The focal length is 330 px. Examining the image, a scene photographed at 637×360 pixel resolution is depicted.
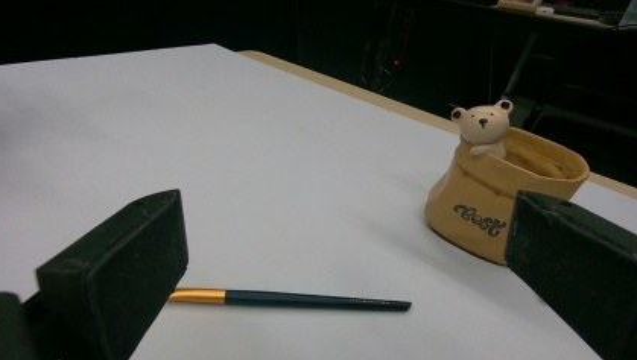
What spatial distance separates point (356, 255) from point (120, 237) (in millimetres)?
185

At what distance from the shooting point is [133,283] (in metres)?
0.062

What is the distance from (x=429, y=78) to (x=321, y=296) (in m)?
1.971

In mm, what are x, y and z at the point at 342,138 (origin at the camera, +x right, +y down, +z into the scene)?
(27, -46, 374)

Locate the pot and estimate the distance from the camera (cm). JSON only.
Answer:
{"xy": [497, 204], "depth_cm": 21.1}

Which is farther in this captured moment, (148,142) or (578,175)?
(148,142)

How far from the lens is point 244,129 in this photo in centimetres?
36.5

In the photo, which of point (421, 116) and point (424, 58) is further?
point (424, 58)

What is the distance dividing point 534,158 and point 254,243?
0.694 ft

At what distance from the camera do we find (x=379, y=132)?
1.304ft

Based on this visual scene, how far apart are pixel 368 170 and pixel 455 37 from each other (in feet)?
5.701

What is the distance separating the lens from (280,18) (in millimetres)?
1482

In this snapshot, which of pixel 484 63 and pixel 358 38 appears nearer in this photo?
pixel 358 38

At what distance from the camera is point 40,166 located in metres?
0.270

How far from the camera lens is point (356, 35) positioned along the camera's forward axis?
154.4 cm

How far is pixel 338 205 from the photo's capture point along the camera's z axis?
272 mm

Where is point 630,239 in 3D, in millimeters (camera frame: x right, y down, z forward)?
(58, 11, 61)

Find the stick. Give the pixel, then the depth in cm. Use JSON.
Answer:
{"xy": [300, 300], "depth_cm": 18.9}

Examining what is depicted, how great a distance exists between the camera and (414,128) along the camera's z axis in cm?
42.0
